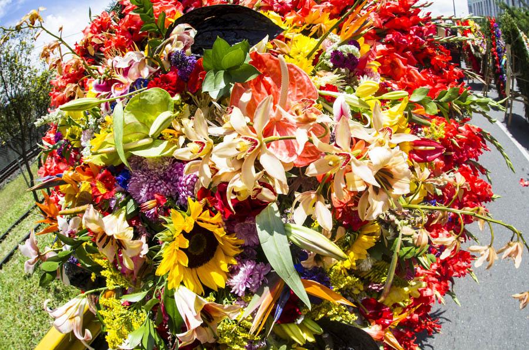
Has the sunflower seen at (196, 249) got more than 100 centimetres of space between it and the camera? No.
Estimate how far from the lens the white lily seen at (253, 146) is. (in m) 0.595 metres.
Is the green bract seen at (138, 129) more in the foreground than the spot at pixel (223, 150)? No.
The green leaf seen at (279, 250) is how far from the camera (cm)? 62.8 centimetres.
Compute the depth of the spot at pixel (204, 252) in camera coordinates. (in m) 0.737 metres.
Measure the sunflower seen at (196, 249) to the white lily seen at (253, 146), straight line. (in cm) 21.8 centimetres.
